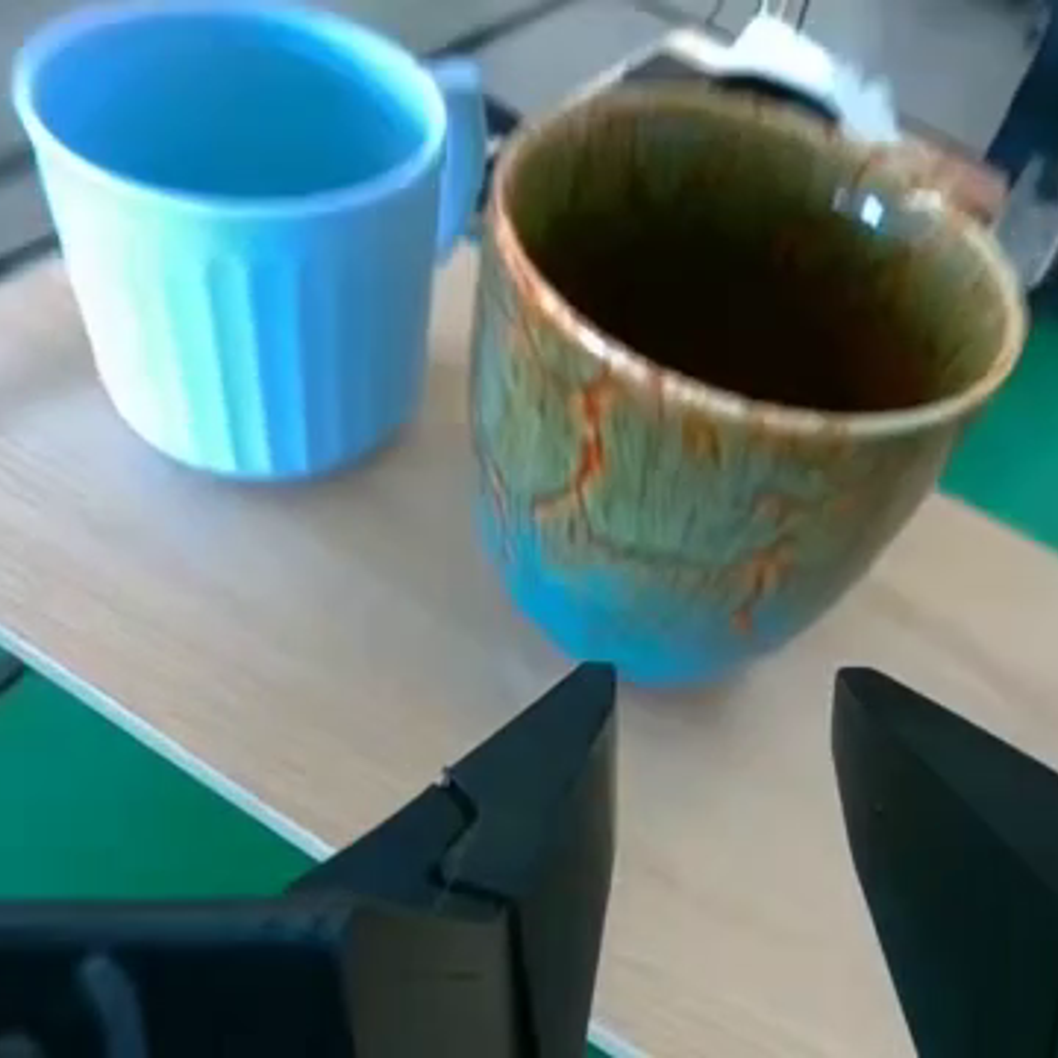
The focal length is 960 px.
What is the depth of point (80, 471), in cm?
24.4
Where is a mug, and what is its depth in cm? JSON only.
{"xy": [747, 336], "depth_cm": 23.2}
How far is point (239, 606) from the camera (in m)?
0.232
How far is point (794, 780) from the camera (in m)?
0.240
